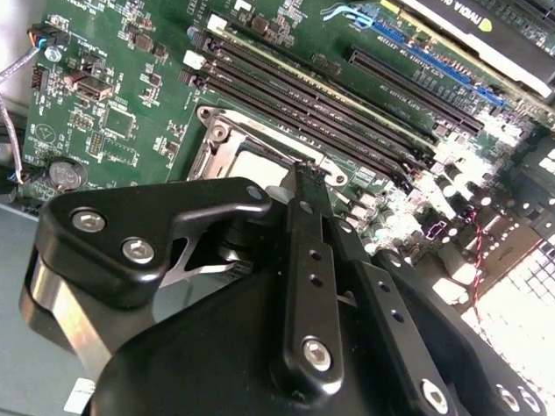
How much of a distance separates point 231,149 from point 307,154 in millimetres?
47

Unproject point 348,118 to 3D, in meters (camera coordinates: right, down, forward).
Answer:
(0.042, -0.053, 0.203)

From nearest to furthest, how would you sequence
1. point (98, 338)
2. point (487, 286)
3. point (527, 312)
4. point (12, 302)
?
1. point (98, 338)
2. point (12, 302)
3. point (487, 286)
4. point (527, 312)

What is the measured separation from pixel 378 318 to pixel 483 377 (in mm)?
28

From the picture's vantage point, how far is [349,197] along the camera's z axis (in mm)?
234

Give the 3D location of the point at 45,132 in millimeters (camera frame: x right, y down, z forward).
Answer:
(-146, -47, 215)

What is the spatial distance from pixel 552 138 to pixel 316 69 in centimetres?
14.7

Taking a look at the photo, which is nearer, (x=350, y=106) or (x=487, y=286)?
(x=350, y=106)

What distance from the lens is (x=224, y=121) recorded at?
0.669 feet

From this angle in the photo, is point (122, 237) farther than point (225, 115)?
No

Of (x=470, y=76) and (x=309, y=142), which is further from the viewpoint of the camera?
(x=309, y=142)

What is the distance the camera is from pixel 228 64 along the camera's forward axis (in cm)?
18.8

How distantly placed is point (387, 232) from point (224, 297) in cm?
19.4

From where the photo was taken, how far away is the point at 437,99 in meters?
0.192

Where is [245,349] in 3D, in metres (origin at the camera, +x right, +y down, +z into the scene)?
(-0.006, 0.027, 0.067)

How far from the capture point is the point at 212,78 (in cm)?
19.2

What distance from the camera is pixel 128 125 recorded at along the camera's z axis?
211mm

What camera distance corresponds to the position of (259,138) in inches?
8.29

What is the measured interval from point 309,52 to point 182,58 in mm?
70

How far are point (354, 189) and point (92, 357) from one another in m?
0.191

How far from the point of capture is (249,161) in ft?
0.698

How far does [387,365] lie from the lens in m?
0.071

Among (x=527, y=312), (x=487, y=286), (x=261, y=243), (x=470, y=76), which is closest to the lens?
(x=261, y=243)
